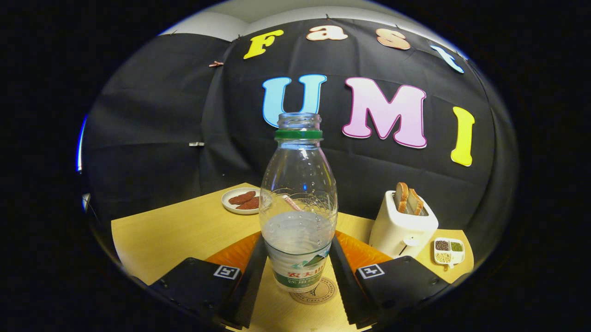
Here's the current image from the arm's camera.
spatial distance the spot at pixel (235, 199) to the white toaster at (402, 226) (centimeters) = 53.4
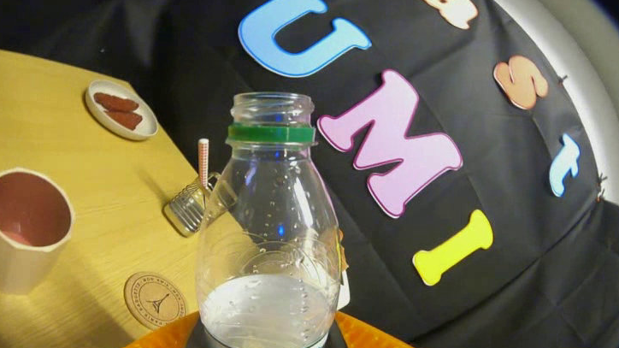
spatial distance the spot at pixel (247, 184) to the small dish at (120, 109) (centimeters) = 62.7
